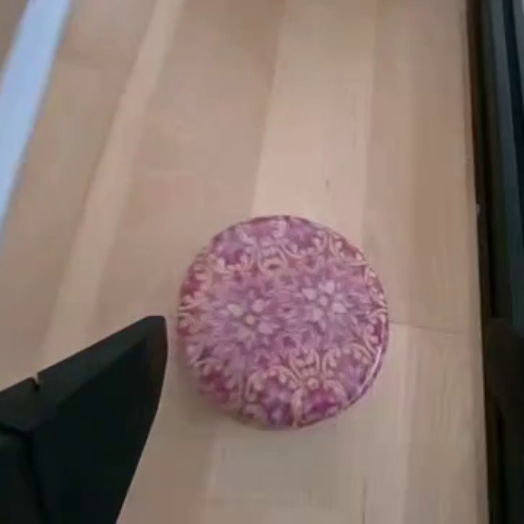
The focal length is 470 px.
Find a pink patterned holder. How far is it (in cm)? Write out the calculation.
Pixel: (283, 320)
Opposite edges: (176, 321), (387, 321)
Size in the image = 387 - 176 = 211 px
Actual size ~ 6.2 cm
Depth = focal length * actual size / size in the image = 470 * 6.2 / 211 = 13.8 cm
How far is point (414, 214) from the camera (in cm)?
20.7
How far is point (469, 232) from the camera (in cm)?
21.0
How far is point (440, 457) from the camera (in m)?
0.172
